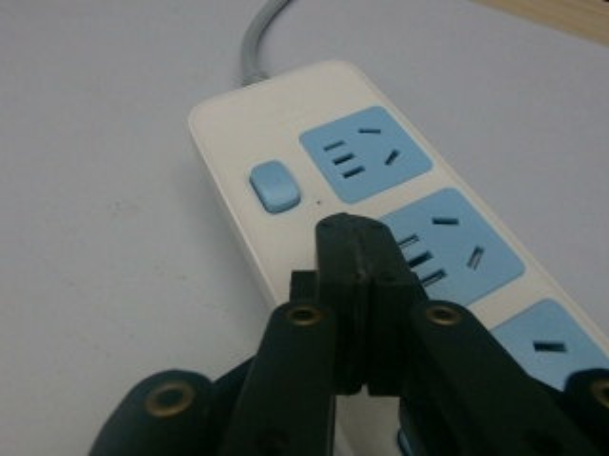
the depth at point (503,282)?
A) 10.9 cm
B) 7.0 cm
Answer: A) 10.9 cm
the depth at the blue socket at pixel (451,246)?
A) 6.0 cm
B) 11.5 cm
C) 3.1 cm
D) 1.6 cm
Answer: B) 11.5 cm
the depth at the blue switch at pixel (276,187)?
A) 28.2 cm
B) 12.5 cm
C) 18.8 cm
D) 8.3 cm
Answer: B) 12.5 cm
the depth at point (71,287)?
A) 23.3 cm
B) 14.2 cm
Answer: B) 14.2 cm
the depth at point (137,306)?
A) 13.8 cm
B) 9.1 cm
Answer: A) 13.8 cm
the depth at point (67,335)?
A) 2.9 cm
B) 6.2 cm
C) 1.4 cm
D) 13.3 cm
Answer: D) 13.3 cm
